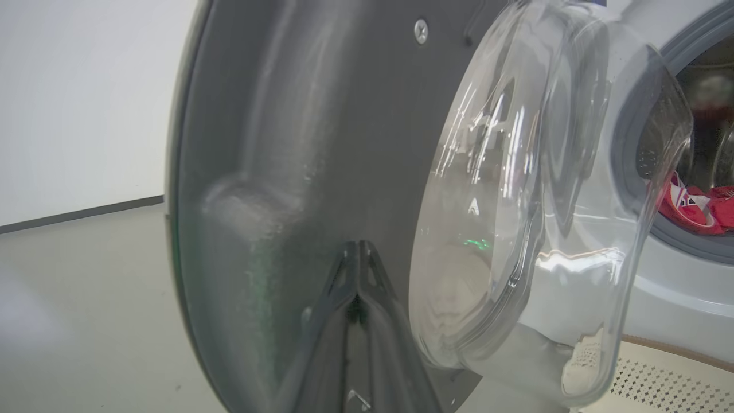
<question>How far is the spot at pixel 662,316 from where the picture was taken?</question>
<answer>43.7cm</answer>
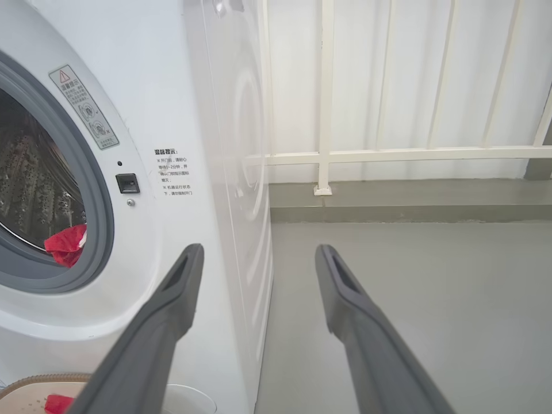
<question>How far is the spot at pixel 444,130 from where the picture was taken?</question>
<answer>125.2cm</answer>
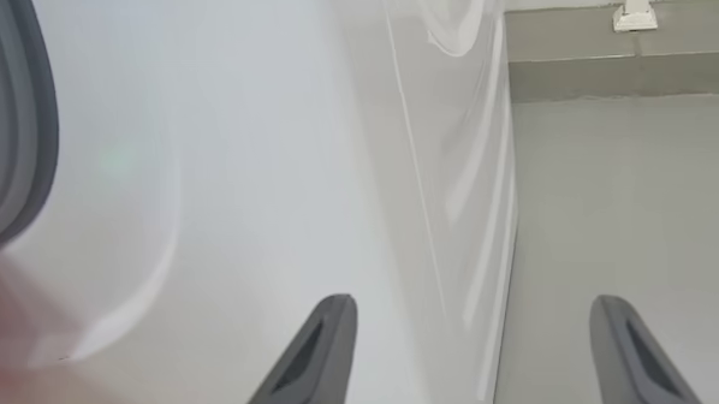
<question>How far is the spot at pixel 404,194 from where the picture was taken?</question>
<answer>27.6cm</answer>
